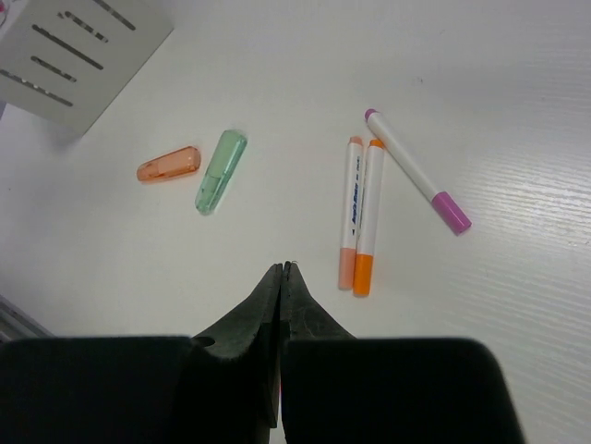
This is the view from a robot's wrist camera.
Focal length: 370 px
Question: Can you tell how far the surface at (84, 163) is from the camera?
Answer: 47.3 cm

Question: Let me know whether the surface at (263, 342) is farther from the camera than 5 cm.
Answer: yes

Question: Measure the surface at (252, 13) to the surface at (263, 342), straight line.
Answer: 40.5 cm

Question: Camera-to-surface at (23, 99) range?
Answer: 41.5 cm

Question: What's the distance to the surface at (252, 13) from the camera position?
Answer: 39.0 cm

Question: How far do you reckon the surface at (77, 103) is from the surface at (275, 135)?
Answer: 28.5 cm

Question: The surface at (385, 324) and the surface at (23, 99): distance?
Answer: 46.1 cm

Question: I'd like the distance from the camera to the surface at (275, 135).
Answer: 34.2 cm

